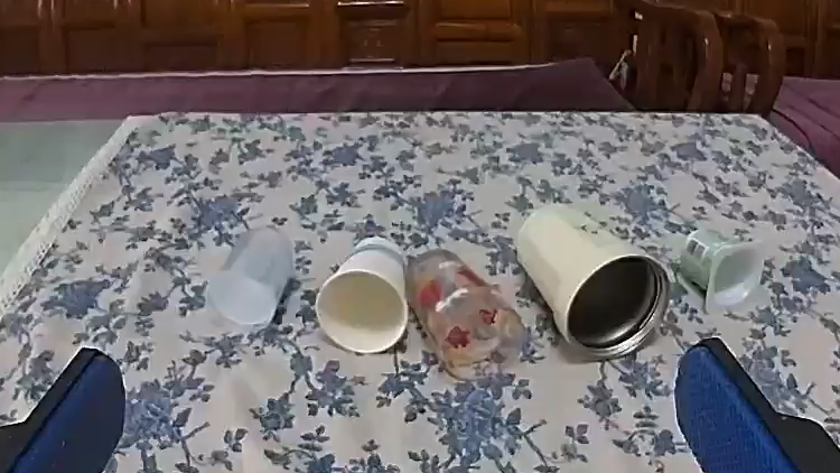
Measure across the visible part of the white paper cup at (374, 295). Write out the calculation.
Actual size ~ 6.8 cm
Edges: (316, 300), (406, 293)
Size in the image = sqrt((406 - 316)**2 + (300 - 293)**2) = 90 px
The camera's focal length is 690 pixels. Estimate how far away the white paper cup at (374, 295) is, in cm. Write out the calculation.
Depth = focal length * actual size / size in the image = 690 * 6.8 / 90 = 52.1 cm
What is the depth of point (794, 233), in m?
0.67
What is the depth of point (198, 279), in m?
0.60
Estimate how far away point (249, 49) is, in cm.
159.3
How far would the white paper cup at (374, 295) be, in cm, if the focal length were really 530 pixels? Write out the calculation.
Depth = focal length * actual size / size in the image = 530 * 6.8 / 90 = 40.0 cm
